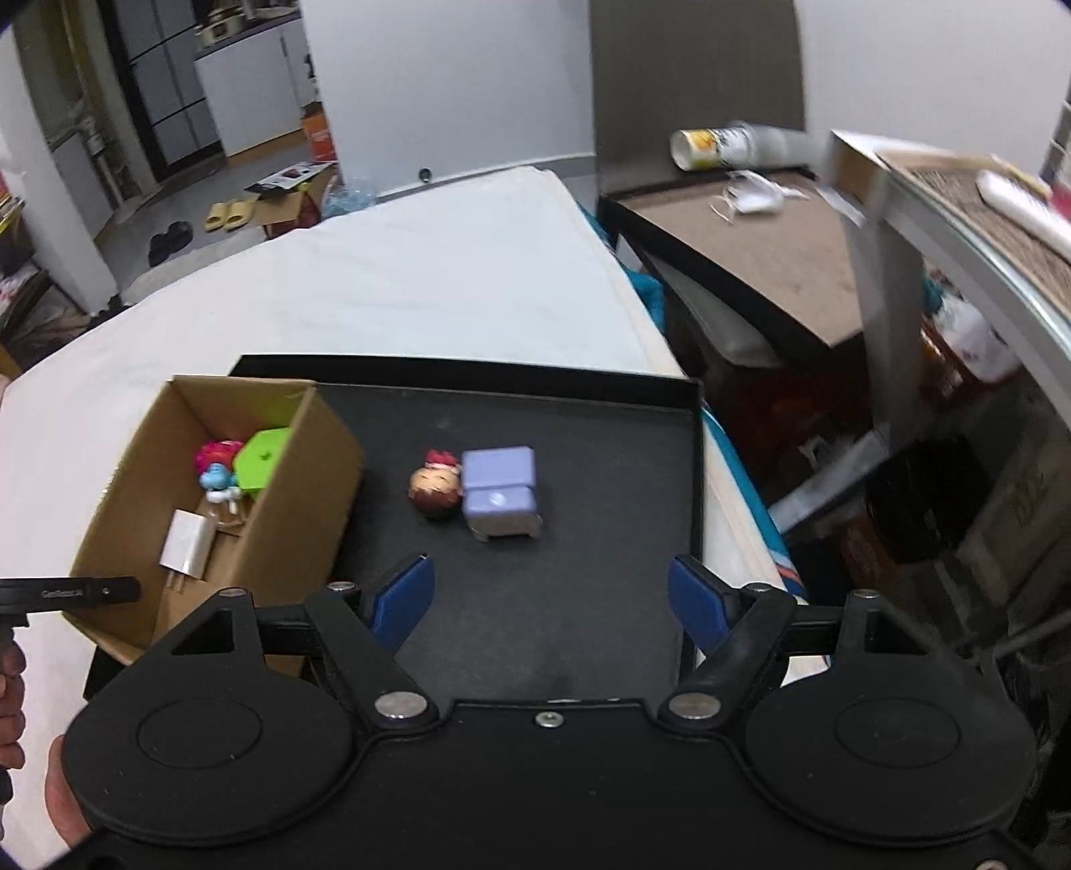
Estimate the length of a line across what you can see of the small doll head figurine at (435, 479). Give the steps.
Real size ≈ 4.4 cm
Opposite edges: (435, 450), (435, 518)
Apparent size = 518 - 450 = 68 px
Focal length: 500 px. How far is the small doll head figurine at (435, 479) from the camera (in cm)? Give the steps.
Depth = focal length × real size / apparent size = 500 × 4.4 / 68 = 32.4 cm
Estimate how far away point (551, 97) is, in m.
1.237
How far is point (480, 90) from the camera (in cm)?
116.8
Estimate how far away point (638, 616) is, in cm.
27.4
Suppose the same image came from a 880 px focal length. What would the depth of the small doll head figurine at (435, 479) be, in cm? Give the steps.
Depth = focal length × real size / apparent size = 880 × 4.4 / 68 = 56.9 cm
